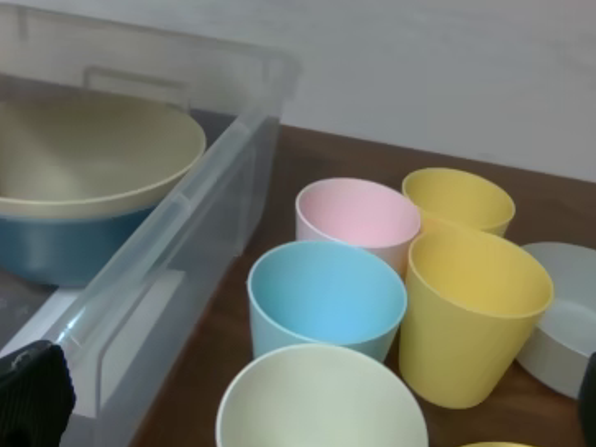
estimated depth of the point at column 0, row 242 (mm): 306
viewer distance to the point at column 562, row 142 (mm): 566
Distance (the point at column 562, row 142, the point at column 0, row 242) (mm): 534
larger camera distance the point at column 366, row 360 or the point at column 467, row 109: point at column 467, row 109
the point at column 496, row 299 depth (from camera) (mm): 316
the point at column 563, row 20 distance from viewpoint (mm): 501
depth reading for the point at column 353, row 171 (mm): 548
